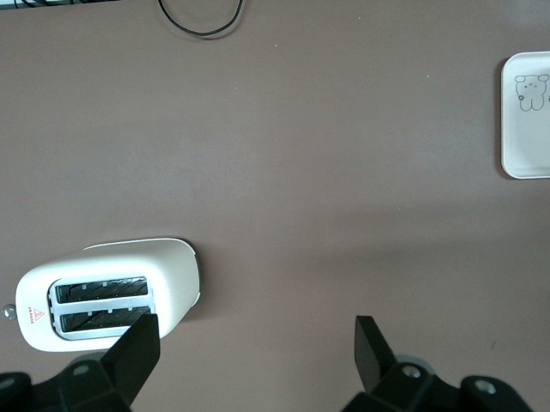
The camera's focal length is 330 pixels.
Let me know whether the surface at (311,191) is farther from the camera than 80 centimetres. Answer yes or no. No.
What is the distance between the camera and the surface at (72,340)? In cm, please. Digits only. 47.4
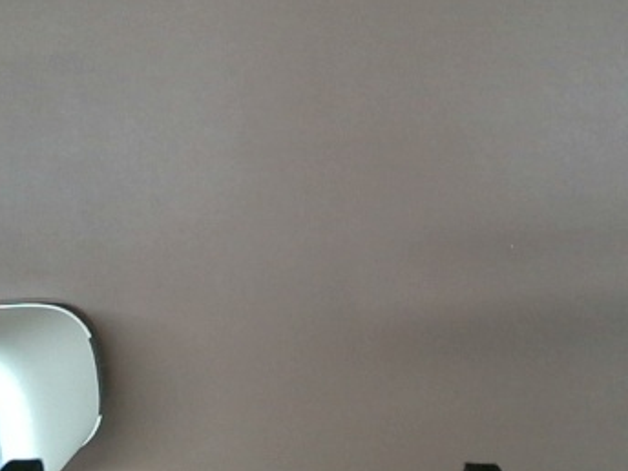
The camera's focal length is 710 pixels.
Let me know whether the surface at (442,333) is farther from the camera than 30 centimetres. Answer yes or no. Yes.
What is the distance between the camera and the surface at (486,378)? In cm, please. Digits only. 64.0
